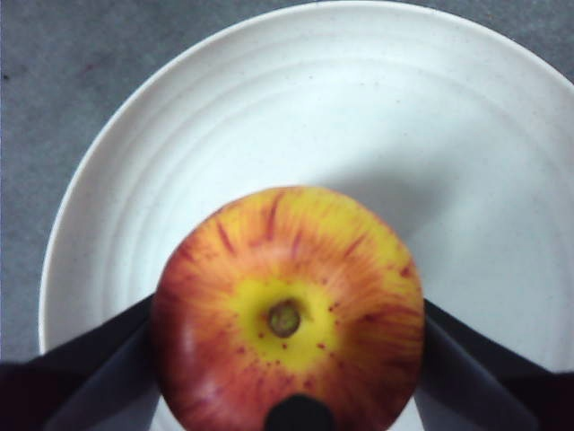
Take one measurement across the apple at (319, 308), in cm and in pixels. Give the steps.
Physical span ≈ 6.3 cm
Endpoints: (152, 308), (422, 308)
Span in pixels = 422 − 152 = 270 px
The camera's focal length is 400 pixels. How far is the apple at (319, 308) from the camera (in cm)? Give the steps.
Depth = focal length × physical span / span in pixels = 400 × 6.3 / 270 = 9.3 cm
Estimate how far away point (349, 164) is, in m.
0.152
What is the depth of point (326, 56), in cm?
14.7
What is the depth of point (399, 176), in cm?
15.2
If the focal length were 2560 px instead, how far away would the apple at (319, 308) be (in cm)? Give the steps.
Depth = focal length × physical span / span in pixels = 2560 × 6.3 / 270 = 59.7 cm
